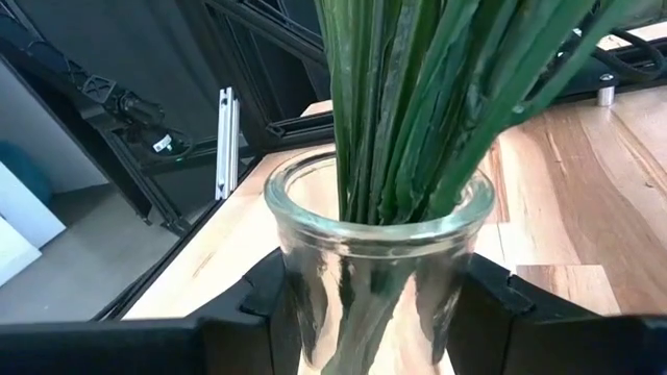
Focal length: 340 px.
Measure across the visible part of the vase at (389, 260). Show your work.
True span ≈ 4.0 cm
Endpoints: (285, 260), (469, 260)
Span in the image = 469 - 285 = 184 px
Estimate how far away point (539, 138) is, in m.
0.225
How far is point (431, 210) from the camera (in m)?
0.073
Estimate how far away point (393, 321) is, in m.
0.072
